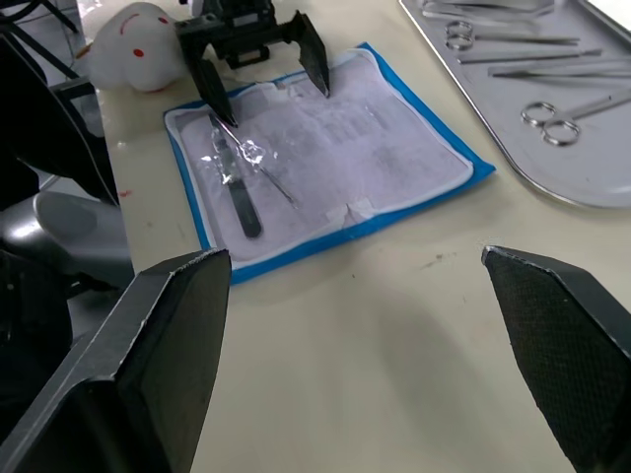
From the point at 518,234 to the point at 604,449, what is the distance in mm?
180

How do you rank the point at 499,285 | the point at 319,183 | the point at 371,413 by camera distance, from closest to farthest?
the point at 499,285, the point at 371,413, the point at 319,183

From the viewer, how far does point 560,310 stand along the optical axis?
2.72 inches

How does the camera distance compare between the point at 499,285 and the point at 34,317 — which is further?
the point at 34,317

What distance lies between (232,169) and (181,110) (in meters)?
0.075

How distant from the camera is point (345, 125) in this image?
0.954 feet

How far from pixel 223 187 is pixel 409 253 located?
0.421ft

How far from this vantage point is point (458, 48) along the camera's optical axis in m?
0.334

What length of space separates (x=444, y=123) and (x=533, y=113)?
0.228 feet

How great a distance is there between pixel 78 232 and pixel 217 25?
313mm

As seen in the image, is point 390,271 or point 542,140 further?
point 542,140

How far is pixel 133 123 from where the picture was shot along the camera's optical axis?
1.000 feet

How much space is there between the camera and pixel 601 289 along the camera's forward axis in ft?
0.220

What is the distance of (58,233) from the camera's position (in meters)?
0.429

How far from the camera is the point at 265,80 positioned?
317 mm

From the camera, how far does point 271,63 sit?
32.8 cm

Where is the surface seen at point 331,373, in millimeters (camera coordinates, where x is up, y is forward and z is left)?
(-70, 191, -7)

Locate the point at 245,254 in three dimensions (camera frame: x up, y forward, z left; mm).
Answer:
(-14, 228, 42)

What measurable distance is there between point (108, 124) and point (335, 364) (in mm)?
258

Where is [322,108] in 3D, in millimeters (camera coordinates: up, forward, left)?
(95, 301, -4)

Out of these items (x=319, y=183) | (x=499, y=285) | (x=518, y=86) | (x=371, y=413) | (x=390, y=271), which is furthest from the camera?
(x=518, y=86)

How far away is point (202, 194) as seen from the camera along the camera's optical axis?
0.254 metres

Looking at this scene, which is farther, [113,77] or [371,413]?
[113,77]
